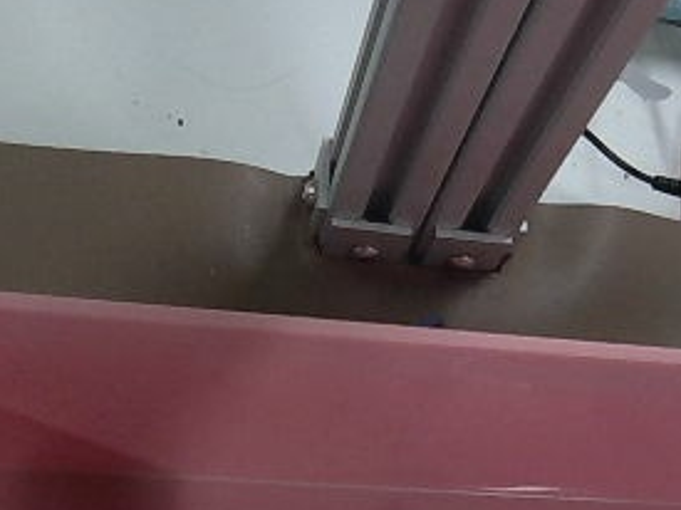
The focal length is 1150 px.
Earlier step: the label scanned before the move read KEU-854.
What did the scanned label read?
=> KEU-854
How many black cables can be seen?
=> One
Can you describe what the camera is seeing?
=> A grooved metal post is fixed with small brackets to a brown surface, with a pink panel in front and a white surface behind.
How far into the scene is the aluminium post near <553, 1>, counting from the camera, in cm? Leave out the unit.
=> 27.0
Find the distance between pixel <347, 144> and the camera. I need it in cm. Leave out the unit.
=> 33.2
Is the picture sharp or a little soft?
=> A little soft and grainy
